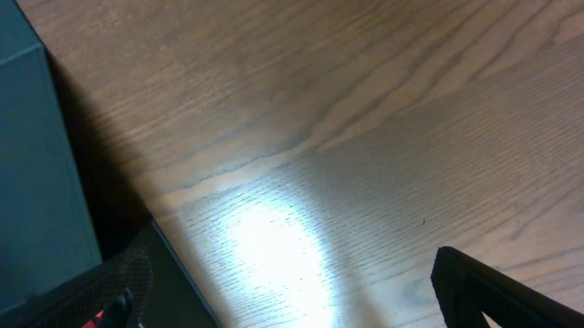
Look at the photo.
Say how far the tool tip is from the container at pixel 36,164. I need it in centimetres. Return JSON.
Answer:
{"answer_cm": 22.1}
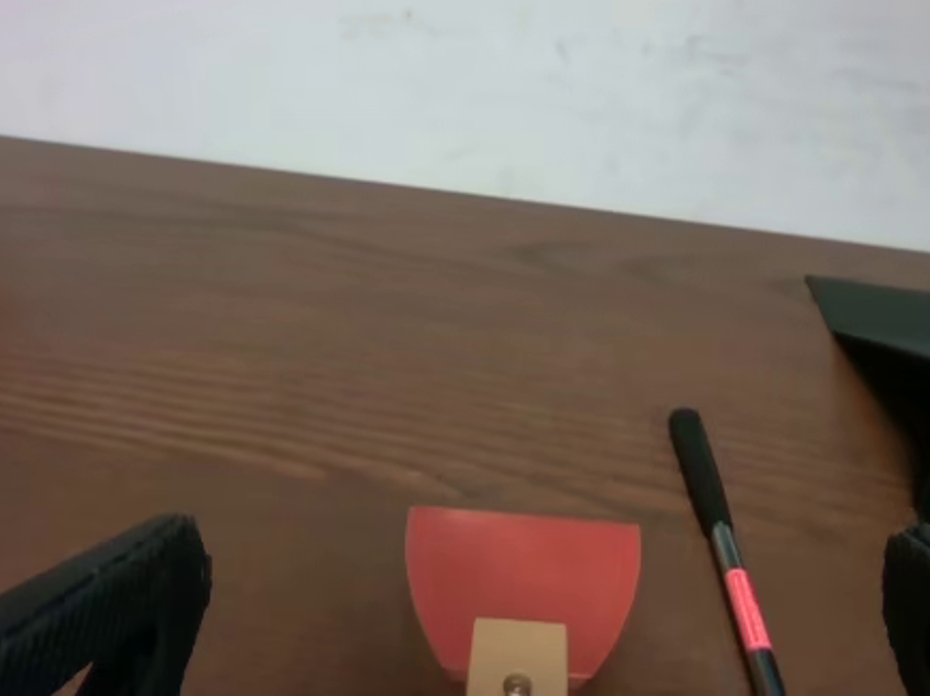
Say how far the tool tip is from the scraper at pixel 517,589. I need it in centimetres. Return JSON.
Answer:
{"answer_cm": 18.6}
